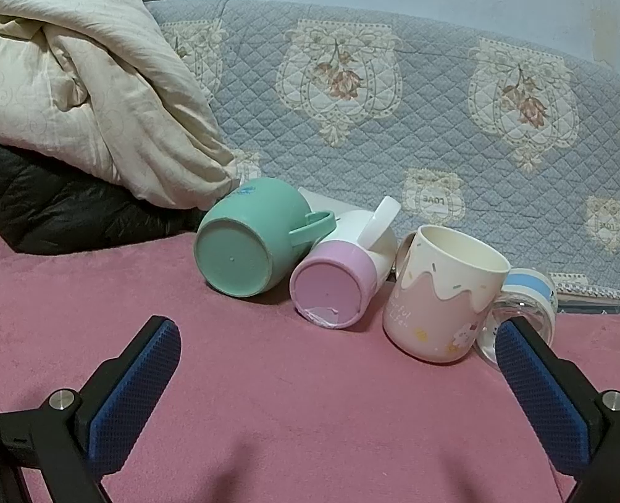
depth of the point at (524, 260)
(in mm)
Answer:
Maybe 468 mm.
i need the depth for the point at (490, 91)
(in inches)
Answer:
19.0 in from the camera.
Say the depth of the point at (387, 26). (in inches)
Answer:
Somewhere near 19.8 in.
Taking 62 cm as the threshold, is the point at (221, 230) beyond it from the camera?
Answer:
nope
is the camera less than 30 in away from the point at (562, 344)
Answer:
yep
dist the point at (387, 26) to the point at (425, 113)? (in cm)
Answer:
My estimate is 15.4 cm.
